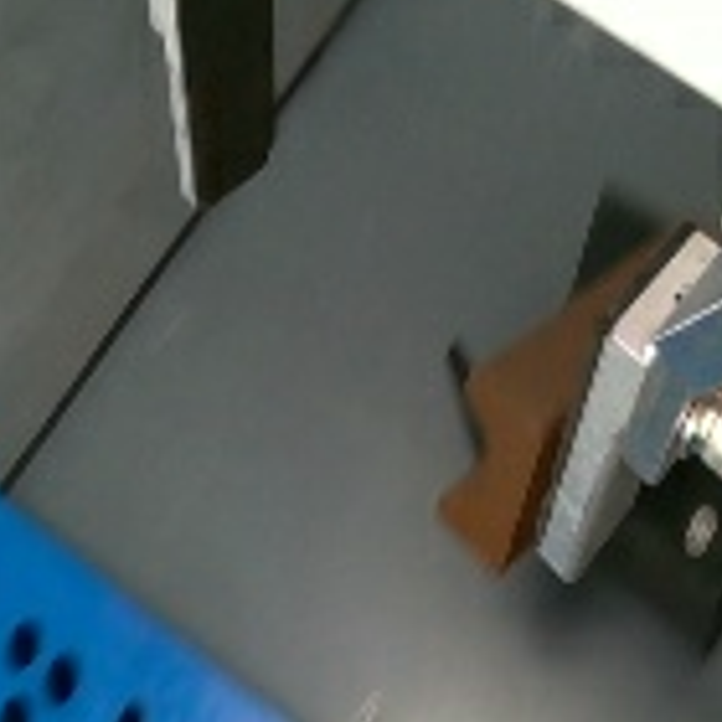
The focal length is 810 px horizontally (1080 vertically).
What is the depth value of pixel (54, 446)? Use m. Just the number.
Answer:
0.460
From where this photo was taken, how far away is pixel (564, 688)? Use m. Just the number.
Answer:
0.334
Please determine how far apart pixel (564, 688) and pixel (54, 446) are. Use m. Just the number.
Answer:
0.300
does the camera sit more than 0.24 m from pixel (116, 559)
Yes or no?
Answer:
yes
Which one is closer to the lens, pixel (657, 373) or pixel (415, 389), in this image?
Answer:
pixel (657, 373)
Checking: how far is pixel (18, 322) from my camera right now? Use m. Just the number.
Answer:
0.452
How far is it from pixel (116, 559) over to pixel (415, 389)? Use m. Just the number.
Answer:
0.172
